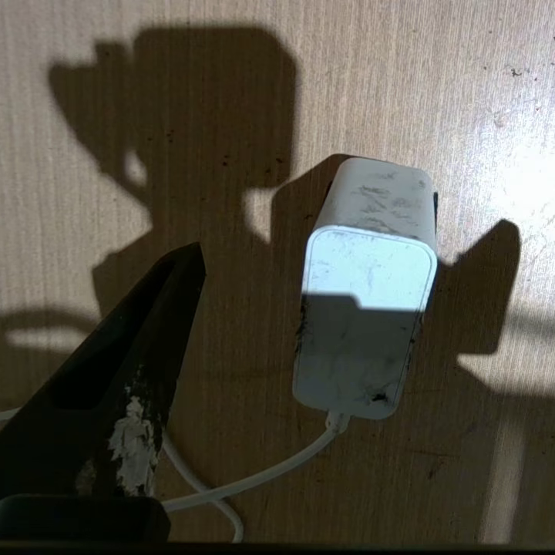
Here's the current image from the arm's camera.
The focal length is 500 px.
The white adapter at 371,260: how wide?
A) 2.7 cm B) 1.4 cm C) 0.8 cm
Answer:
A
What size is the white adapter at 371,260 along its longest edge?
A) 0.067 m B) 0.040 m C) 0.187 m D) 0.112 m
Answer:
A
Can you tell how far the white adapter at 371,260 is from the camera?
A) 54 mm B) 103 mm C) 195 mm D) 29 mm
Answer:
B
